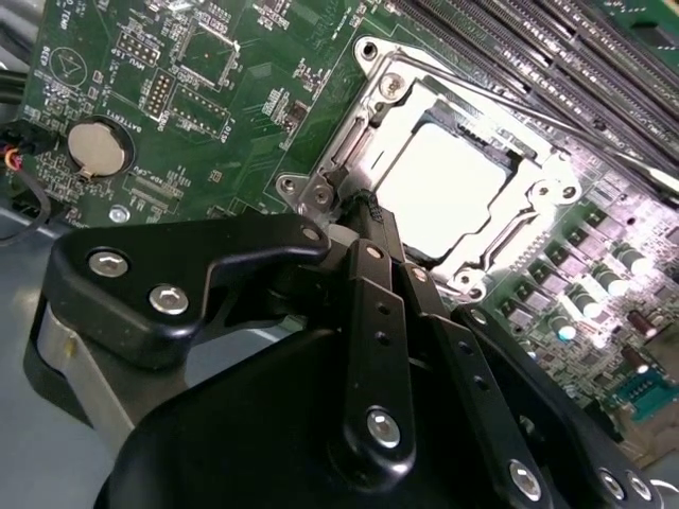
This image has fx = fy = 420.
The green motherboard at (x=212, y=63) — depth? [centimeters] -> About 14.4 centimeters.
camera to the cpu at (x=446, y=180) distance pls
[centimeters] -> About 15.5 centimeters.
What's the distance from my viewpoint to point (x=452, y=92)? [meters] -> About 0.146 meters.
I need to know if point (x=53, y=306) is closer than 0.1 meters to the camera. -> Yes.
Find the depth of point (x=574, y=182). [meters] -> About 0.163 meters.
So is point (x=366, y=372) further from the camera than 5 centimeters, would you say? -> Yes.
